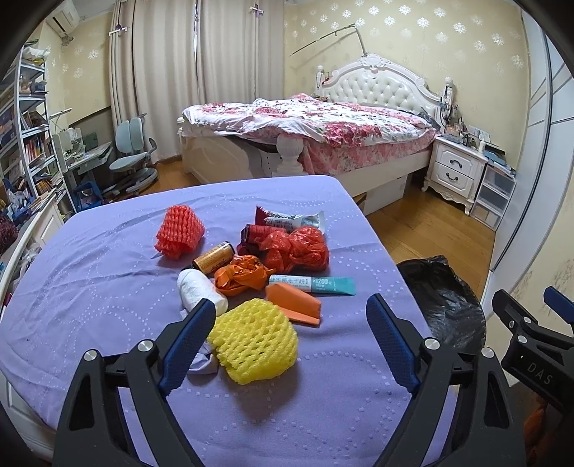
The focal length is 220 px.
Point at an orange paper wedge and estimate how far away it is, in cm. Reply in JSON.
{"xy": [294, 304], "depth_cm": 20.6}
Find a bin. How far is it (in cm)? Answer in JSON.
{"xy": [441, 302], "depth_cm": 39.7}
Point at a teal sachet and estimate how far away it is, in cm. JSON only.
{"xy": [316, 286], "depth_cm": 22.8}
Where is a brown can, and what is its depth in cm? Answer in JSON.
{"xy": [213, 259], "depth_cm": 25.1}
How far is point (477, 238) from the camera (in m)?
1.227
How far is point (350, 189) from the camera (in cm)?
107.4
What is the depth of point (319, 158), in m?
0.793
